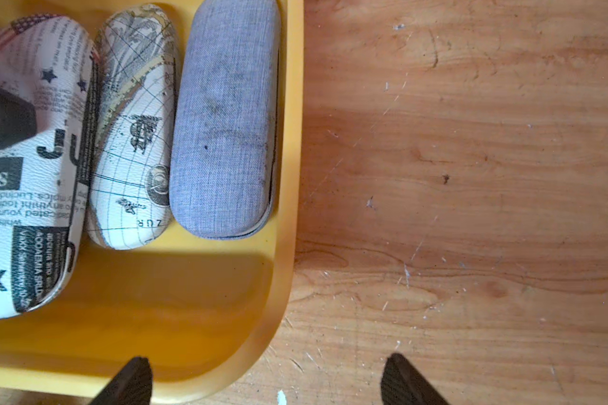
Turning the picture 90 degrees clockwise into portrait, which half would hold the yellow tray @ (184,301), the bottom or top?
(a) top
(b) bottom
a
To push the yellow tray @ (184,301) off the farther of the photo's left and right edges, which side of it do I poke, left or right?
(a) left
(b) right
a
